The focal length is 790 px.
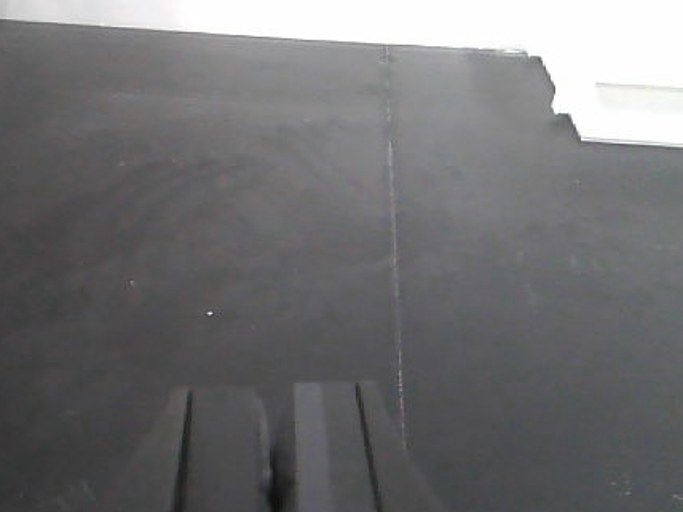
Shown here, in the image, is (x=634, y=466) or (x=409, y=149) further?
(x=409, y=149)

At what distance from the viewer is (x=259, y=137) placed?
56.4 centimetres

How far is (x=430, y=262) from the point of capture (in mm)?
439

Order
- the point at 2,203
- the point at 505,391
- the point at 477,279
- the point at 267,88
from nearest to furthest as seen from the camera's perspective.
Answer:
the point at 505,391, the point at 477,279, the point at 2,203, the point at 267,88

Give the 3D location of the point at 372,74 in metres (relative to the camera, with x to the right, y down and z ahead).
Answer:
(0.027, -0.157, 0.683)

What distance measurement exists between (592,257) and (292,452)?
1.278 feet

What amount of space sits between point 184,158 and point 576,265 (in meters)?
0.259

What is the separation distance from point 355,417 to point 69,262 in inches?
13.54

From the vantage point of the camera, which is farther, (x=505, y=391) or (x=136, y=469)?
(x=505, y=391)

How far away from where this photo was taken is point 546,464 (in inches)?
12.65

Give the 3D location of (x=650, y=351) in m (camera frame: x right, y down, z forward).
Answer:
(0.145, 0.045, 0.389)

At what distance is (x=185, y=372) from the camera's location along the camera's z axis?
34.8cm

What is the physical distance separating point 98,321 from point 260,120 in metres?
0.261

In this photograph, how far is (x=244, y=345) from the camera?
368mm

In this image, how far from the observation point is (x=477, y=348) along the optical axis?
0.379 metres

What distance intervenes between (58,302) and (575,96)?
1.314ft

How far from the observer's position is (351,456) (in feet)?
0.311

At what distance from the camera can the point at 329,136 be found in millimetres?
574

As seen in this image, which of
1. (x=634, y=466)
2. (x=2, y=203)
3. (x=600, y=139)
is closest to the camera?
(x=634, y=466)

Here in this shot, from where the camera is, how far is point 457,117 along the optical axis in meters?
0.615

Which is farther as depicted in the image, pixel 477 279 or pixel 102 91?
pixel 102 91

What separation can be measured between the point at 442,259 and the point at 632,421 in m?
0.135

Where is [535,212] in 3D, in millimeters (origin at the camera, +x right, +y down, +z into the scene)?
(118, -27, 495)
